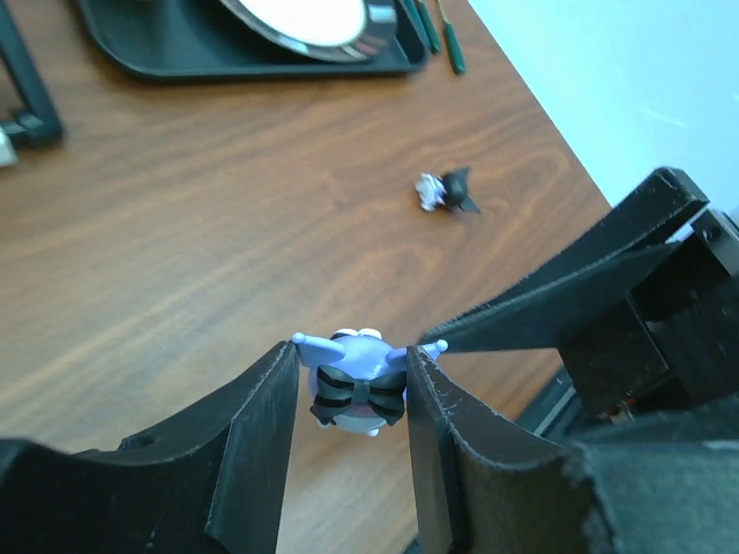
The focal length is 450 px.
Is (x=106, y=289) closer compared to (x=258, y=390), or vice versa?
(x=258, y=390)

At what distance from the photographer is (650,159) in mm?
621

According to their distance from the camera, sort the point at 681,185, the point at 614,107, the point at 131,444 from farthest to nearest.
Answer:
the point at 614,107, the point at 681,185, the point at 131,444

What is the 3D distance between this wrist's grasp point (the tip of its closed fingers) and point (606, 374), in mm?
121

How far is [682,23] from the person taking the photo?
540 millimetres

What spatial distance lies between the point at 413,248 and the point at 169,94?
0.805ft

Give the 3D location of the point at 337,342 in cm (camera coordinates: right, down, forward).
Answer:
(-1.4, 2.1, 15.7)

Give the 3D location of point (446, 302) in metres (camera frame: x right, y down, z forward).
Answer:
(0.065, 0.021, 0.421)

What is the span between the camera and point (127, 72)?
33.4cm

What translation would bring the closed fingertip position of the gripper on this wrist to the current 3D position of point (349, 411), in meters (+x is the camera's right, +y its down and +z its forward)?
(-0.001, 0.019, 0.001)

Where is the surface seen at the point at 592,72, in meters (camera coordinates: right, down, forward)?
(0.305, -0.294, 0.629)

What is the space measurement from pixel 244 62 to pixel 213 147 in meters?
0.10

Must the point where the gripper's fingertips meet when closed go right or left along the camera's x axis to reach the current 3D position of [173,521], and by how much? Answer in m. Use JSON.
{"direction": "left", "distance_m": 0.016}

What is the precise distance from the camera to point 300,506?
298 millimetres

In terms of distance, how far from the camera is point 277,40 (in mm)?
399

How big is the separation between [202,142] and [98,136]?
0.07 metres

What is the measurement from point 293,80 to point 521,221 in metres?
0.29

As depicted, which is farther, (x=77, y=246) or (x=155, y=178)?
(x=155, y=178)

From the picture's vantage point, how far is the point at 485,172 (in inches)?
20.47

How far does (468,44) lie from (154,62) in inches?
16.27

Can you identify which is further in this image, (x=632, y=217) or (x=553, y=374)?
(x=553, y=374)

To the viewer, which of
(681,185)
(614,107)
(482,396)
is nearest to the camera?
(681,185)

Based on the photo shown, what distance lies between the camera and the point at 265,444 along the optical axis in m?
0.09

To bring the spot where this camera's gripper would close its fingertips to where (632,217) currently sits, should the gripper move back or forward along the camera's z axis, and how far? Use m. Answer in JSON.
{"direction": "forward", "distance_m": 0.022}

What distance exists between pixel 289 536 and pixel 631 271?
25.6 centimetres

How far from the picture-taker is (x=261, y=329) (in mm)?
329

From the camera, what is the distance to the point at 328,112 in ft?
1.43
